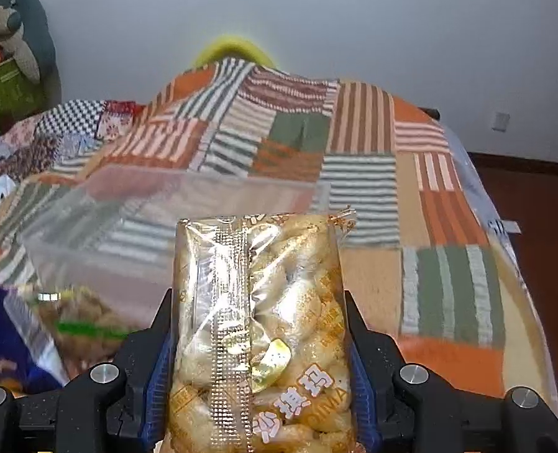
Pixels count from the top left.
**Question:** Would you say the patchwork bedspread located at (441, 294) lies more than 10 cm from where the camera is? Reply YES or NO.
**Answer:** YES.

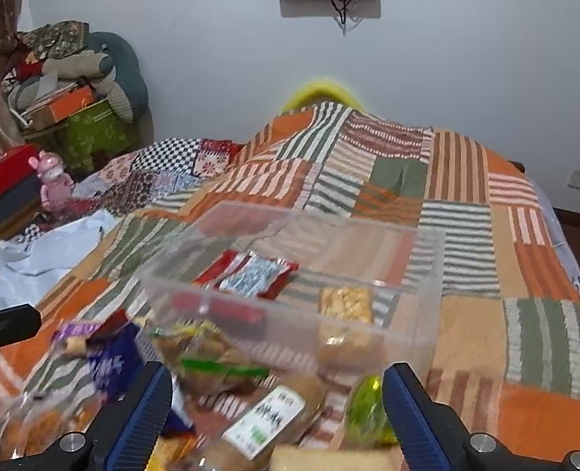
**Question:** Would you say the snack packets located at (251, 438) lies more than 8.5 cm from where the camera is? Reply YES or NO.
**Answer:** YES.

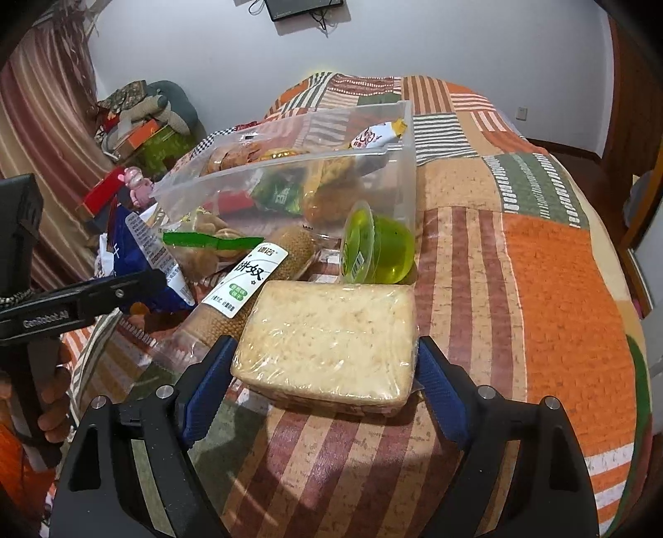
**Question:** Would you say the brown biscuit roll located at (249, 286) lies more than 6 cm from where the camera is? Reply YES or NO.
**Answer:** YES.

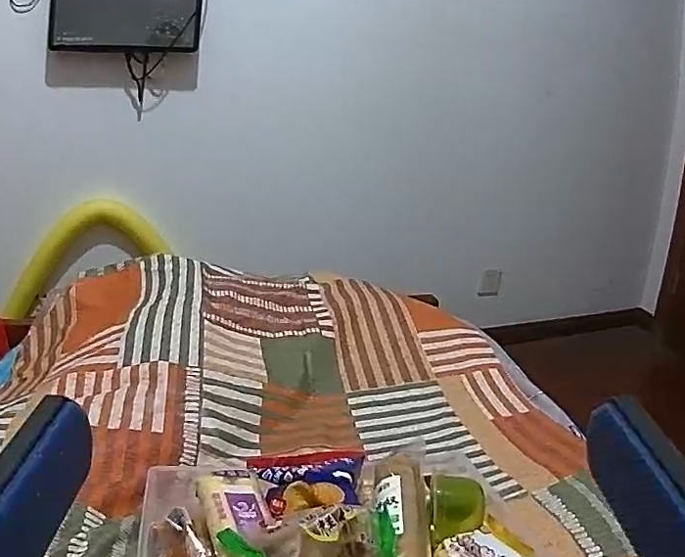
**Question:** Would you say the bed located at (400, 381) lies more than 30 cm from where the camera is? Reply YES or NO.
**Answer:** YES.

